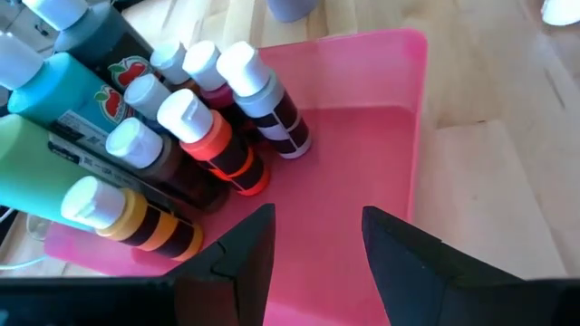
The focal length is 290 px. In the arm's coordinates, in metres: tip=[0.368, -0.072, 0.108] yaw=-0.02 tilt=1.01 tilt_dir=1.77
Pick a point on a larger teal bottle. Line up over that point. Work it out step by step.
Larger teal bottle: pixel (61, 98)
Where the gripper would land: (359, 282)
Error right in the image ~ -0.148 m
Error up in the image ~ 0.086 m
Image right, in the arm's axes = (cos(yaw), sin(yaw)) = (cos(-0.02), sin(-0.02)) = (1.000, -0.020)
Image up, in the arm's axes = (-sin(yaw), cos(yaw)) = (0.020, 1.000)
Move = error right * image right + error up * image up = -0.148 * (1.000, -0.020) + 0.086 * (0.020, 1.000) = (-0.146, 0.089) m
Target = tip + move = (0.368, -0.072) + (-0.146, 0.089) = (0.222, 0.017) m
Length of the move = sqrt((-0.146)**2 + 0.089**2) = 0.171 m
Lined up to begin with (within 0.02 m)? 0.171 >= 0.02, so no
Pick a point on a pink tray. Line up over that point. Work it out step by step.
Pink tray: pixel (353, 76)
Where the gripper would land: (359, 282)
Error right in the image ~ 0.021 m, after correcting for the viewing angle (in raw pixels, the point is left of the landing spot)
Error up in the image ~ 0.139 m
Image right, in the arm's axes = (cos(yaw), sin(yaw)) = (cos(-0.02), sin(-0.02)) = (1.000, -0.020)
Image up, in the arm's axes = (-sin(yaw), cos(yaw)) = (0.020, 1.000)
Move = error right * image right + error up * image up = 0.021 * (1.000, -0.020) + 0.139 * (0.020, 1.000) = (0.024, 0.139) m
Target = tip + move = (0.368, -0.072) + (0.024, 0.139) = (0.392, 0.067) m
Length of the move = sqrt(0.024**2 + 0.139**2) = 0.141 m
Lined up to begin with (within 0.02 m)? 0.141 >= 0.02, so no
